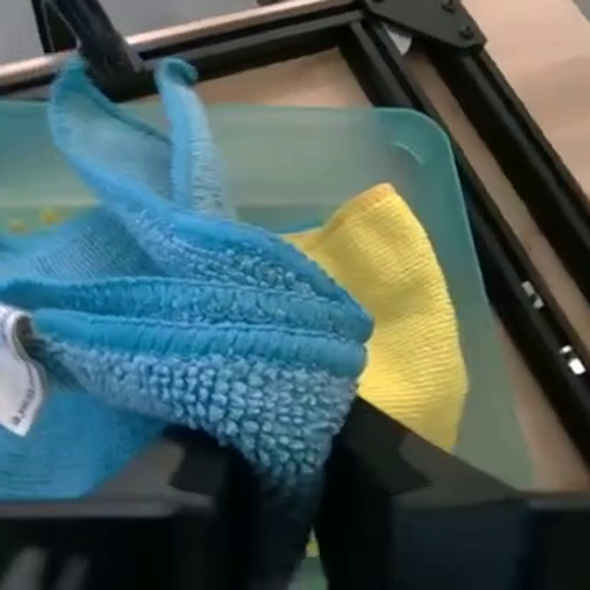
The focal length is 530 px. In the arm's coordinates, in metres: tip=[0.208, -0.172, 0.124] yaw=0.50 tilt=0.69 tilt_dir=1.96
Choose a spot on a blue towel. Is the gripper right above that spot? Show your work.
Blue towel: pixel (166, 328)
Where the gripper would land: (275, 385)
Gap right in the image: about -0.022 m
Gap up in the image: about 0.005 m
Image right, in the arm's axes = (cos(yaw), sin(yaw)) = (cos(0.50), sin(0.50)) = (0.878, 0.479)
Image up, in the arm's axes = (-sin(yaw), cos(yaw)) = (-0.479, 0.878)
Move = gap right * image right + gap up * image up = -0.022 * (0.878, 0.479) + 0.005 * (-0.479, 0.878) = (-0.022, -0.006) m
New position = tip + move = (0.208, -0.172) + (-0.022, -0.006) = (0.186, -0.178) m
Distance to move = sqrt((-0.022)^2 + (-0.006)^2) = 0.023 m
Lined up (within 0.02 m)? 0.023 >= 0.02, so no
